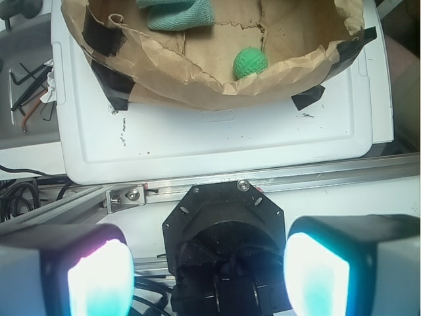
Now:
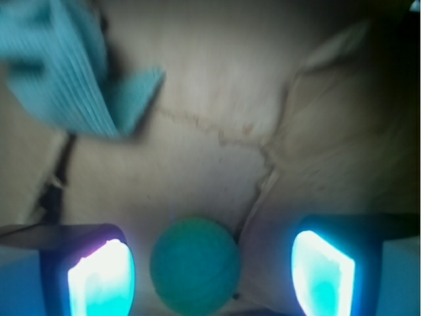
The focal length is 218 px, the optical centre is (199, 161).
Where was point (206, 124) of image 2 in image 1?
[235, 23]
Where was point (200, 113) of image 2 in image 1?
[231, 20]
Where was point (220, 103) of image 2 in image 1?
[237, 14]
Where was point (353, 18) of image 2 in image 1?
out of view
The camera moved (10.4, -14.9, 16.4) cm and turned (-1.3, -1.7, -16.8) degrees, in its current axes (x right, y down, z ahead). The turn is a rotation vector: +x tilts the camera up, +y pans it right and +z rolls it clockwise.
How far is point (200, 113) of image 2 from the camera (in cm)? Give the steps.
Match in image 1: (231, 20)
Lens distortion: too large to triangulate
Depth ≈ 11.2 cm
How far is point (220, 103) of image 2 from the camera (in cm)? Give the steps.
Match in image 1: (237, 14)
Lens distortion: too large to triangulate
Depth ≈ 11.0 cm
